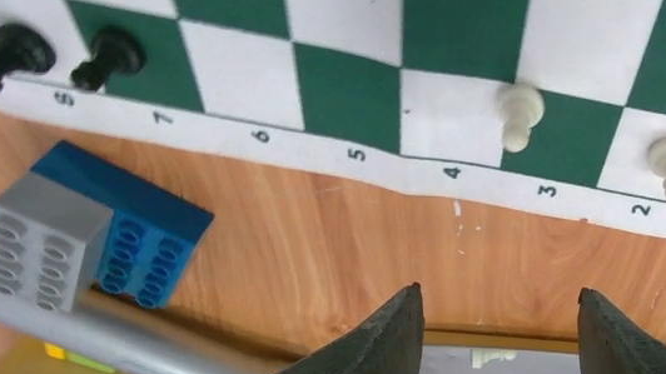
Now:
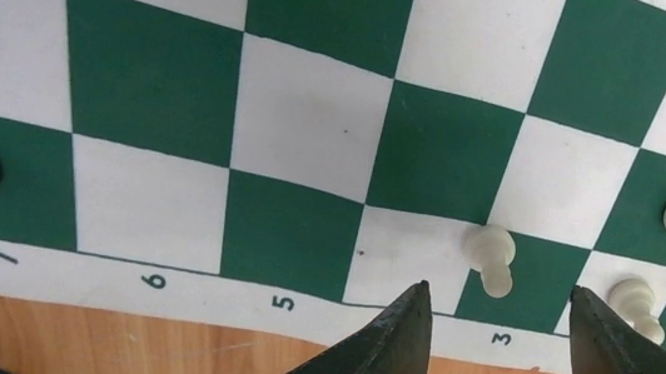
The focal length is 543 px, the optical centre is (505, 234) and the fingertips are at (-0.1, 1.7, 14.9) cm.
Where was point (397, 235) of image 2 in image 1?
[435, 95]
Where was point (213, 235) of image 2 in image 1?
[293, 98]
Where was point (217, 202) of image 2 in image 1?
[289, 70]
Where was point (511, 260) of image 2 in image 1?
[540, 120]
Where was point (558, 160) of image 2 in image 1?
[577, 15]
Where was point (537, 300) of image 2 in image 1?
[575, 156]
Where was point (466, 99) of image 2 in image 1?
out of view
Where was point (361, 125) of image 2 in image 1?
out of view
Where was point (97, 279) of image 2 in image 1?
[223, 135]
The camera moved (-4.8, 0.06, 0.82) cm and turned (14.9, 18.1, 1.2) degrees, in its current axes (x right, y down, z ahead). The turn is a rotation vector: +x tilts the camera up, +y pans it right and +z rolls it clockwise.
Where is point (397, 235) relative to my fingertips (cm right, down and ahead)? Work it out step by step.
Same point in image 1: (435, 95)
Lens distortion: small
Without the rotation = (435, 95) rotated by (-14.9, -18.1, -1.2) degrees = (250, 238)
Disparity in x = 250 - 397 = -147 px
Pixels from centre = 250 - 505 = -255 px
Depth = (focal length * move right - pixels from centre * move ahead) / disparity = (543 * (-4.8) - (-255) * 0.82) / (-147) = (-2606.4 - (-209.1)) / (-147) = -2397.3 / (-147) = 16.3 cm
Right of the camera = (x - centre x) * depth / focal length = (397 - 505) * 16.3 / 543 = -3.2 cm
Down from the camera = (y - centre y) * depth / focal length = (235 - 234) * 16.3 / 543 = 0.0 cm
From the fingertips = (right, down, depth) - fingertips = (-3.2, 0.0, 16.3) - (-0.1, 1.7, 14.9) = (-3.1, -1.7, 1.4) cm
Is that point where the fingertips would close? no
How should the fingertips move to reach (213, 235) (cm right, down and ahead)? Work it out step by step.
Same point in image 1: (293, 98)
Lens distortion: small
Without the rotation = (293, 98) rotated by (-14.9, -18.1, -1.2) degrees = (68, 238)
Disparity in x = 68 - 213 = -145 px
Pixels from centre = 68 - 505 = -437 px
Depth = (focal length * move right - pixels from centre * move ahead) / disparity = (543 * (-4.8) - (-437) * 0.82) / (-145) = (-2606.4 - (-358.34)) / (-145) = -2248.06 / (-145) = 15.5 cm
Right of the camera = (x - centre x) * depth / focal length = (213 - 505) * 15.5 / 543 = -8.3 cm
Down from the camera = (y - centre y) * depth / focal length = (235 - 234) * 15.5 / 543 = 0.0 cm
From the fingertips = (right, down, depth) - fingertips = (-8.3, 0.0, 15.5) - (-0.1, 1.7, 14.9) = (-8.2, -1.7, 0.6) cm
Is that point where the fingertips would close? no
